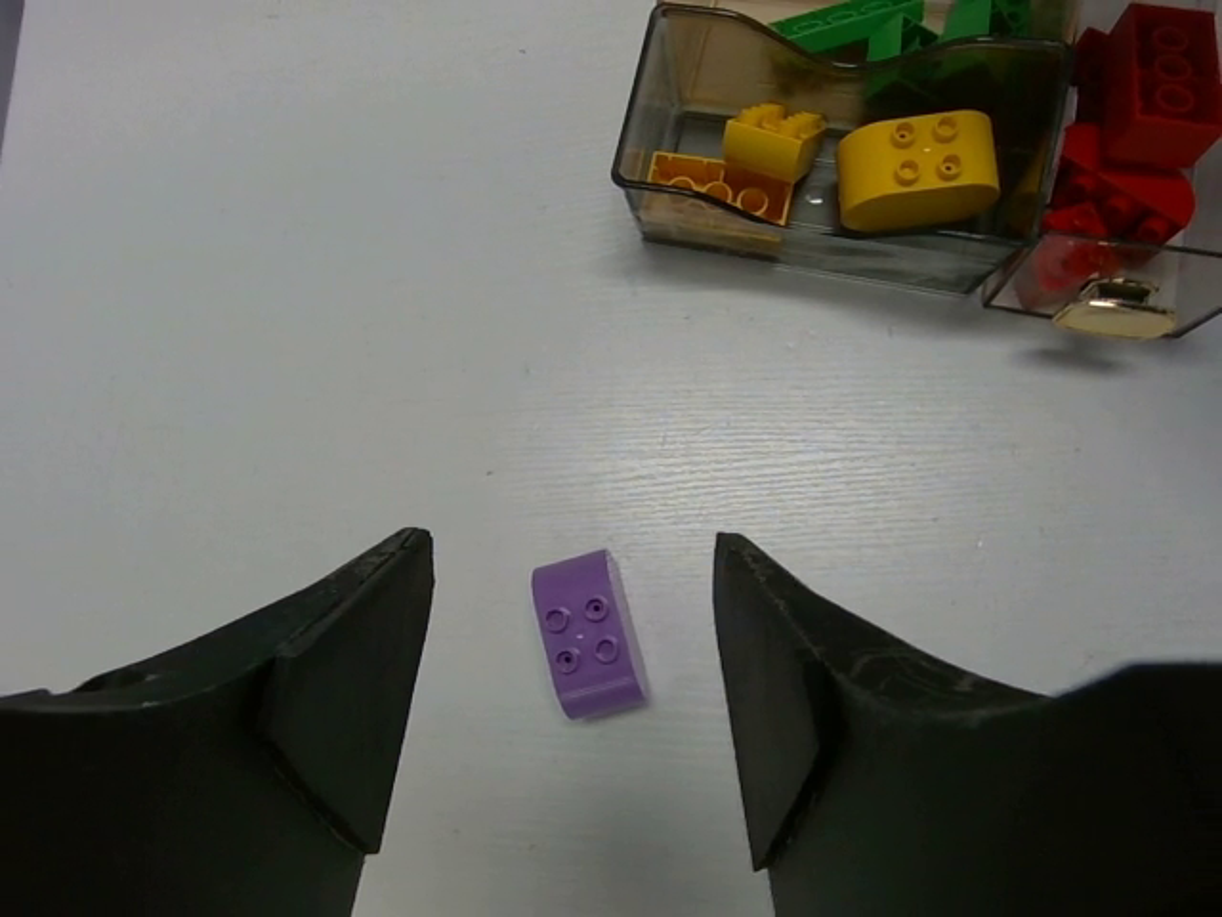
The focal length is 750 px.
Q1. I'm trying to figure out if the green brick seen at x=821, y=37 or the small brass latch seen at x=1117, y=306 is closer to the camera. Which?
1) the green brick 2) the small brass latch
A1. 2

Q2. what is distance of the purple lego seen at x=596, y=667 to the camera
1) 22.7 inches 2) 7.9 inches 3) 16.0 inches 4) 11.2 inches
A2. 4

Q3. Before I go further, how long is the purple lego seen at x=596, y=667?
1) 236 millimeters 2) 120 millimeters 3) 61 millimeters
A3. 3

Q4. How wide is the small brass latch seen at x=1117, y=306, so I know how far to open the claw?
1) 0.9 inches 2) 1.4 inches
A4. 1

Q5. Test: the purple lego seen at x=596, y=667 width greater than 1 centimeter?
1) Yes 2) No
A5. 1

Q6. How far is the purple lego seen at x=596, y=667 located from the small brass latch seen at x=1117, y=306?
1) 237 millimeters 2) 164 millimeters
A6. 1

